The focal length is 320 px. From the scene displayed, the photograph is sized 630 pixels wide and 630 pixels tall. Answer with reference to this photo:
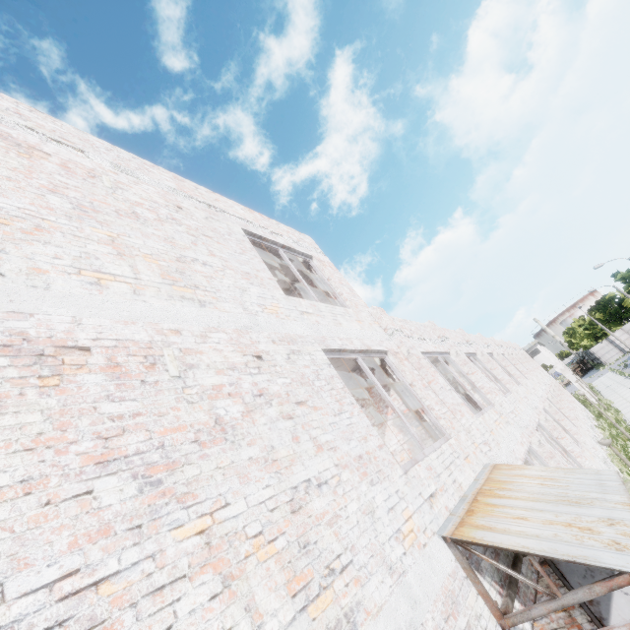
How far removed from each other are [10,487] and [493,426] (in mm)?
9309

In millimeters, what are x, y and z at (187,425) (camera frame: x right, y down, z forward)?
(-1107, 962, 2736)

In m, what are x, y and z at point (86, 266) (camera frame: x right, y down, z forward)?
(-2.41, -0.51, 3.31)

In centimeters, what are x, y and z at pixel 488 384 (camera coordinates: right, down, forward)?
(583, 233, 1058)

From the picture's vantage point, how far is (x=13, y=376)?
2.17 m

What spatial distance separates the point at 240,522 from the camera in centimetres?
244

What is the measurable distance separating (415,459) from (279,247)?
5639 mm

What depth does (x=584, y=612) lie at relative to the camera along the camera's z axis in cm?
483

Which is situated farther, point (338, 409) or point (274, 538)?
point (338, 409)

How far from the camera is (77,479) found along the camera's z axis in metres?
1.99

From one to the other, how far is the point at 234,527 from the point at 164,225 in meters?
4.33

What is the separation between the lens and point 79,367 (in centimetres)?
250

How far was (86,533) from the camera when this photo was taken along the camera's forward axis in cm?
184

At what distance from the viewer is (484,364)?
14.6m

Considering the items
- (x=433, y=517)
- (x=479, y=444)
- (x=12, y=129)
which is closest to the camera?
(x=433, y=517)

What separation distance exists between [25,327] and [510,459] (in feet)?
27.0

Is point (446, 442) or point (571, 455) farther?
point (571, 455)

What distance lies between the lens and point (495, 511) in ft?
13.6

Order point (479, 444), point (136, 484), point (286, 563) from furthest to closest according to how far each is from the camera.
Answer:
point (479, 444) > point (286, 563) > point (136, 484)

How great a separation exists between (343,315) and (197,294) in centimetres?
366

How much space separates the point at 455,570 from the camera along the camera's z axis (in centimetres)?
354

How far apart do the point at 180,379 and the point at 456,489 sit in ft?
14.4

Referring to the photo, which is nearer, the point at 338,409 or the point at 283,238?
the point at 338,409
